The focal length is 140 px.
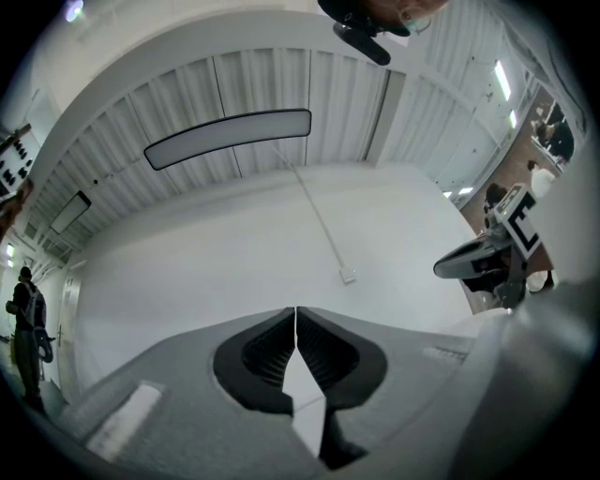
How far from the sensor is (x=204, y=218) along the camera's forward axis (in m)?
1.104

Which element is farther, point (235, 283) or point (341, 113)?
point (341, 113)

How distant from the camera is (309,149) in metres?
1.382

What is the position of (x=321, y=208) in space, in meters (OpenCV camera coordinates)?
(0.200, -0.243, 1.160)

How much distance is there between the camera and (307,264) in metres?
0.891

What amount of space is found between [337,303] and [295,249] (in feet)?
1.415

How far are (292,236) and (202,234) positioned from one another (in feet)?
2.388

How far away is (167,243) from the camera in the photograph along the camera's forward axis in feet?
3.168

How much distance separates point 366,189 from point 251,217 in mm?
1126

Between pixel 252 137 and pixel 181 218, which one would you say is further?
pixel 181 218

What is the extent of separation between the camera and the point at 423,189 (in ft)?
4.513

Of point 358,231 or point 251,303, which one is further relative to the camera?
point 358,231

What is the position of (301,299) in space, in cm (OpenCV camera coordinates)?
(2.4, 35.7, 77.4)

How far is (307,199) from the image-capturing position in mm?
1221

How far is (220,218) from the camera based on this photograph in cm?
110.2

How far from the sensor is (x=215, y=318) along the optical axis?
2.284ft

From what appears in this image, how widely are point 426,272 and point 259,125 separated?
1574 mm

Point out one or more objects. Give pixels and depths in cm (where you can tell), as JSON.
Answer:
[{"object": "socket", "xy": [347, 277], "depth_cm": 81.8}, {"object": "person", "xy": [23, 314]}]
